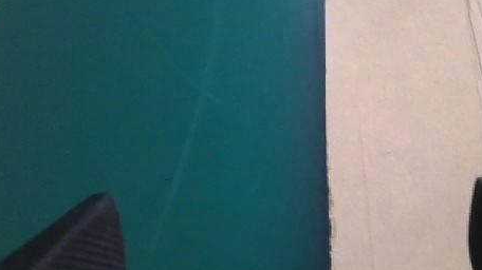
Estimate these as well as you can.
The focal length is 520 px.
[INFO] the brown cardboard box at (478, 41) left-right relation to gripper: right
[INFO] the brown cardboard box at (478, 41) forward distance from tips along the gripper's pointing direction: 23.1 centimeters
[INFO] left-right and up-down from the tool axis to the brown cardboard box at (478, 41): 12.6 centimeters right / 2.3 centimeters down
